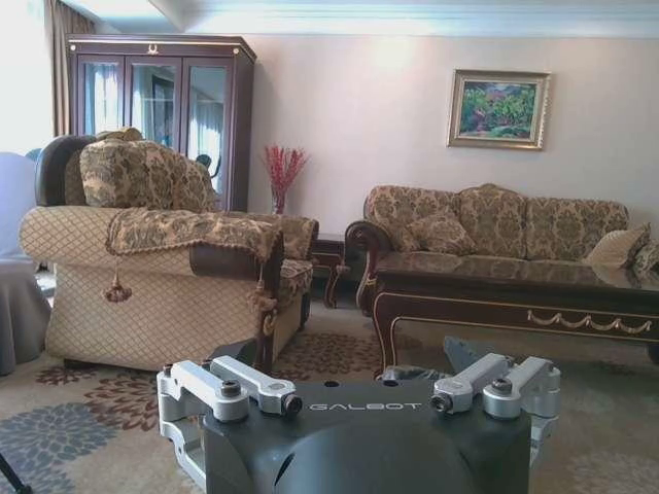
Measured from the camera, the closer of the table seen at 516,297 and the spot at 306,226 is the table seen at 516,297.
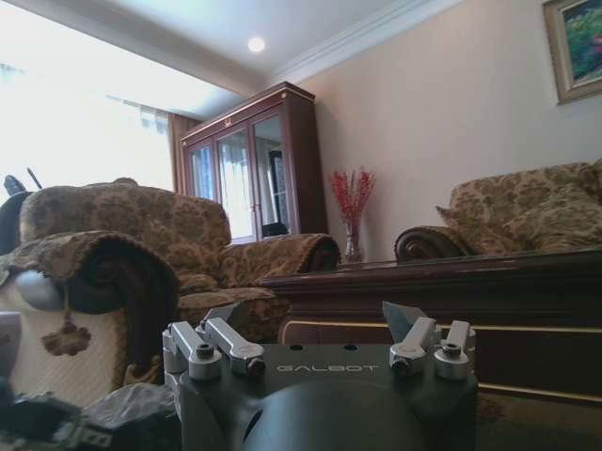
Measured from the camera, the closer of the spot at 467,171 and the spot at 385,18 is the spot at 467,171.
